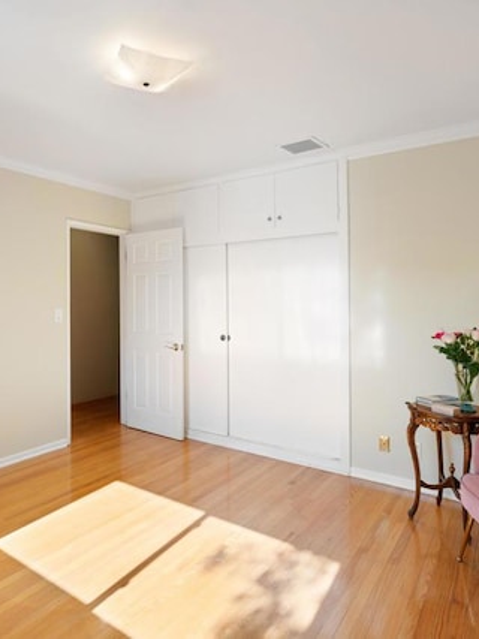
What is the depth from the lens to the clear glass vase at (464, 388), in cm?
269.3
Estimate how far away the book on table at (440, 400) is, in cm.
273.0
